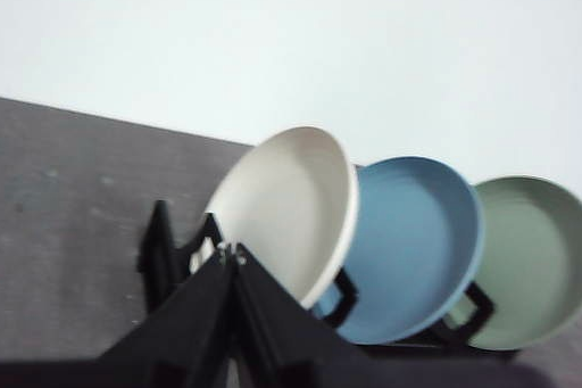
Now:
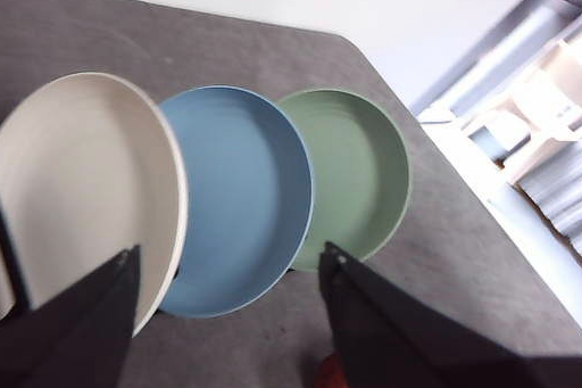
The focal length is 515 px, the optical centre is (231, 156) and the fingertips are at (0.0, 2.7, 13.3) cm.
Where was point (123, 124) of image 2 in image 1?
[311, 166]
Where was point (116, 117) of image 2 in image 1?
[307, 162]
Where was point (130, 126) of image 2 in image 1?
[316, 166]
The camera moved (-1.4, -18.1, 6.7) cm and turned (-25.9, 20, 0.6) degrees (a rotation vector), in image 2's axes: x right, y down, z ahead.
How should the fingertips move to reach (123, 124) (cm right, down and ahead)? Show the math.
Same point in image 1: (311, 166)
Lens distortion: small
Without the rotation = (311, 166) rotated by (25.9, -20, -0.6) degrees = (124, -85)
Parallax in y = -85 - 124 = -209 px
Pixels from centre = -85 - 156 = -241 px
Depth = (focal length * move down - pixels from centre * move ahead) / parallax = (515 * (-18.1) - (-241) * 6.7) / (-209) = (-9321.5 - (-1614.7)) / (-209) = -7706.8 / (-209) = 36.9 cm
Right of the camera = (x - centre x) * depth / focal length = (123 - 231) * 36.9 / 515 = -7.7 cm
Down from the camera = (y - centre y) * depth / focal length = (124 - 156) * 36.9 / 515 = -2.3 cm
Offset = (right, down, depth) - fingertips = (-7.7, -2.3, 36.9) - (0.0, 2.7, 13.3) = (-7.7, -5.0, 23.6) cm
Would the fingertips close on that exact spot? no
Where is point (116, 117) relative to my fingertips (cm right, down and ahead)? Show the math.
Same point in image 1: (307, 162)
Lens distortion: small
Without the rotation = (307, 162) rotated by (25.9, -20, -0.6) degrees = (119, -91)
Parallax in y = -91 - 117 = -208 px
Pixels from centre = -91 - 156 = -247 px
Depth = (focal length * move down - pixels from centre * move ahead) / parallax = (515 * (-18.1) - (-247) * 6.7) / (-208) = (-9321.5 - (-1654.9)) / (-208) = -7666.6 / (-208) = 36.9 cm
Right of the camera = (x - centre x) * depth / focal length = (116 - 231) * 36.9 / 515 = -8.2 cm
Down from the camera = (y - centre y) * depth / focal length = (117 - 156) * 36.9 / 515 = -2.8 cm
Offset = (right, down, depth) - fingertips = (-8.2, -2.8, 36.9) - (0.0, 2.7, 13.3) = (-8.2, -5.5, 23.6) cm
Would the fingertips close on that exact spot? no
